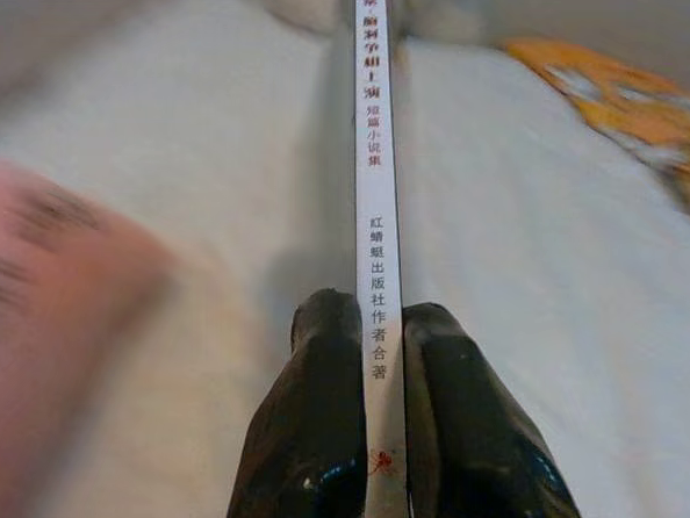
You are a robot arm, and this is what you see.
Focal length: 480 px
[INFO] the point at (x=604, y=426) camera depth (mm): 282
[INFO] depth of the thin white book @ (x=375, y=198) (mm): 99
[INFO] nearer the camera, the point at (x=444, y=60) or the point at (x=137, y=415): point at (x=137, y=415)
